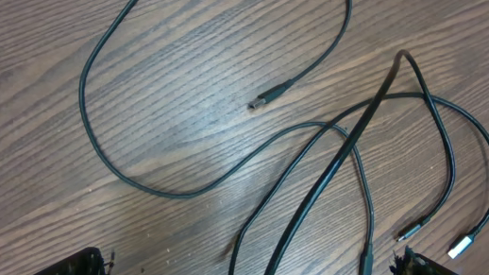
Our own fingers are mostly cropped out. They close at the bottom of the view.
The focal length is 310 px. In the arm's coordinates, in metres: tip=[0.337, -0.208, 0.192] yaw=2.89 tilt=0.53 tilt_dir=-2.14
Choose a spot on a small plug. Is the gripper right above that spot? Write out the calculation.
Small plug: pixel (366, 259)
Spot straight below the gripper: (216, 202)
Error right in the image ~ 0.152 m
Error up in the image ~ -0.058 m
Image right, in the arm's axes = (cos(yaw), sin(yaw)) = (cos(2.89), sin(2.89)) = (-0.969, 0.249)
Image up, in the arm's axes = (-sin(yaw), cos(yaw)) = (-0.249, -0.969)
Move = error right * image right + error up * image up = 0.152 * (-0.969, 0.249) + (-0.058) * (-0.249, -0.969) = (-0.133, 0.094) m
New position = tip + move = (0.337, -0.208) + (-0.133, 0.094) = (0.204, -0.114) m
Distance to move = sqrt((-0.133)**2 + 0.094**2) = 0.163 m
Lined up (within 0.02 m)? 0.163 >= 0.02, so no
